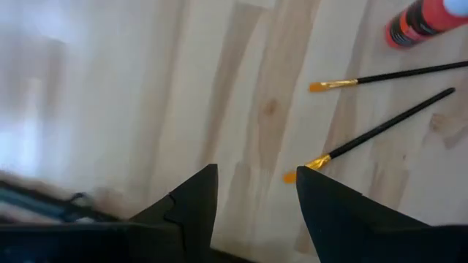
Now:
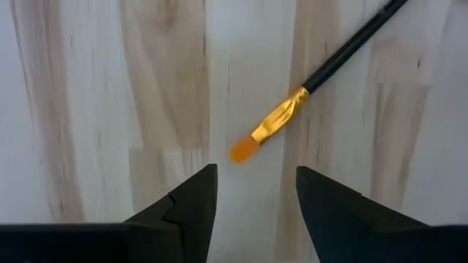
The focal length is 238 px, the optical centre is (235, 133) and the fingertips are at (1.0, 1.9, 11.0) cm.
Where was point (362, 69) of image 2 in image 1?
[365, 153]
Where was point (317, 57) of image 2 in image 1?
[340, 141]
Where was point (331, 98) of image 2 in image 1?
[344, 165]
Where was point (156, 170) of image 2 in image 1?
[245, 176]
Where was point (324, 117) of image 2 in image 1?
[338, 173]
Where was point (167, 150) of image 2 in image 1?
[253, 167]
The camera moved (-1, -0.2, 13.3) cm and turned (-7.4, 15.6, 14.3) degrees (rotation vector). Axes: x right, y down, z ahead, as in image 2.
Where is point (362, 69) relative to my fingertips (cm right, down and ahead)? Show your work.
Match in image 1: (365, 153)
Lens distortion: small
Corrected for the turn = (365, 153) rotated by (7.4, -15.6, -14.3) degrees = (288, 100)
Parallax in x = 288 − 362 = -74 px
Pixels from centre = 288 − 235 = 53 px
Depth = (focal length × move right − pixels from centre × move ahead) ÷ parallax = (238 × (-1) − 53 × 13.3) ÷ (-74) = (-238 − 704.9) ÷ (-74) = -942.9 ÷ (-74) = 12.7 cm
Right of the camera = (x − centre x) × depth ÷ focal length = (362 − 235) × 12.7 ÷ 238 = 6.8 cm
Down from the camera = (y − centre y) × depth ÷ focal length = (69 − 133) × 12.7 ÷ 238 = -3.4 cm
From the fingertips = (right, down, depth) − fingertips = (6.8, -3.4, 12.7) − (1.0, 1.9, 11.0) = (5.8, -5.3, 1.7) cm
Between the fingers? no
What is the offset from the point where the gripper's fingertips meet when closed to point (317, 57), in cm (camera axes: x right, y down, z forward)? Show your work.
Match in image 1: (340, 141)
Lens distortion: small
Corrected for the turn = (340, 141) rotated by (7.4, -15.6, -14.3) degrees = (266, 94)
Parallax in x = 266 − 317 = -51 px
Pixels from centre = 266 − 235 = 31 px
Depth = (focal length × move right − pixels from centre × move ahead) ÷ parallax = (238 × (-1) − 31 × 13.3) ÷ (-51) = (-238 − 412.3) ÷ (-51) = -650.3 ÷ (-51) = 12.8 cm
Right of the camera = (x − centre x) × depth ÷ focal length = (317 − 235) × 12.8 ÷ 238 = 4.4 cm
Down from the camera = (y − centre y) × depth ÷ focal length = (57 − 133) × 12.8 ÷ 238 = -4.1 cm
From the fingertips = (right, down, depth) − fingertips = (4.4, -4.1, 12.8) − (1.0, 1.9, 11.0) = (3.4, -6.0, 1.8) cm
Between the fingers? no
